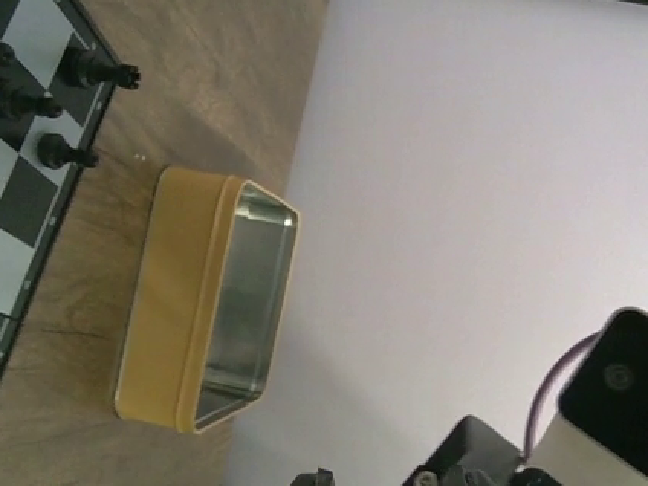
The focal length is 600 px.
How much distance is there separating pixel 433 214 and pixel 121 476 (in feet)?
1.55

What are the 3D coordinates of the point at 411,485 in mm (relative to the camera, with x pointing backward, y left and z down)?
(-172, -26, 72)

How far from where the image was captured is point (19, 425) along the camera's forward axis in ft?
1.06

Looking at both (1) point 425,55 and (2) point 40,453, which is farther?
(1) point 425,55

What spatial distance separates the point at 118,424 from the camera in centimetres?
42.9

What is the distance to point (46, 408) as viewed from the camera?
345mm

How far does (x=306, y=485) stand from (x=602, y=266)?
2.360 feet

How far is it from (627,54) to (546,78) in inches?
4.27

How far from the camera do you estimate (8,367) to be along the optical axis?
309 millimetres

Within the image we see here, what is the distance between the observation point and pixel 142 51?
0.38 metres

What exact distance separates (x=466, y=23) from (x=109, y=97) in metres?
0.59

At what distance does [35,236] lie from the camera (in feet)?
0.94

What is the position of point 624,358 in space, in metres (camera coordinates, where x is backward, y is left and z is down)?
(-0.176, -0.094, 0.036)

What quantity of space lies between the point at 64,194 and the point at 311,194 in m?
0.49

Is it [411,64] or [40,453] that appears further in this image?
[411,64]

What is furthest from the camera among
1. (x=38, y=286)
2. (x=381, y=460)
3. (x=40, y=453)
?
(x=381, y=460)

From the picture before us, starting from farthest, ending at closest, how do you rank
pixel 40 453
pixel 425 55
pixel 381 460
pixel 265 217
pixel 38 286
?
pixel 425 55 > pixel 381 460 > pixel 265 217 > pixel 40 453 > pixel 38 286

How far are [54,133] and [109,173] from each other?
0.263ft

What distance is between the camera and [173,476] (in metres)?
0.55

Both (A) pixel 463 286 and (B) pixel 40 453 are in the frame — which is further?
(A) pixel 463 286

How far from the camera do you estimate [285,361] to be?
29.67 inches

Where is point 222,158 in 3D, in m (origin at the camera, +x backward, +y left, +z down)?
(-0.530, 0.085, -0.072)

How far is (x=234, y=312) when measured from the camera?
58.8cm
